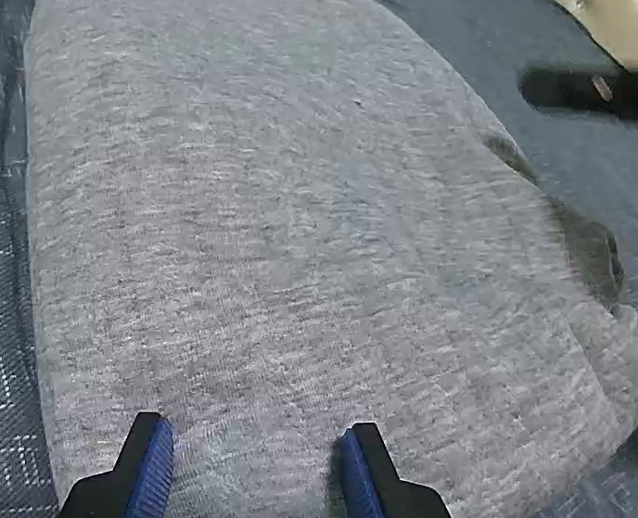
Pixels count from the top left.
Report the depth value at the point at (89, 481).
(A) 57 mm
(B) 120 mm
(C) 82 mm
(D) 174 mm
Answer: C
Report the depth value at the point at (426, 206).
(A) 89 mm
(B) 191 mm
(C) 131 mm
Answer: B
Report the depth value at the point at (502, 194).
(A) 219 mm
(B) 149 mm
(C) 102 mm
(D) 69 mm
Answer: A
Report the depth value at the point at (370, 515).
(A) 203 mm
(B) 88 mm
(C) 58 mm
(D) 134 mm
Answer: B
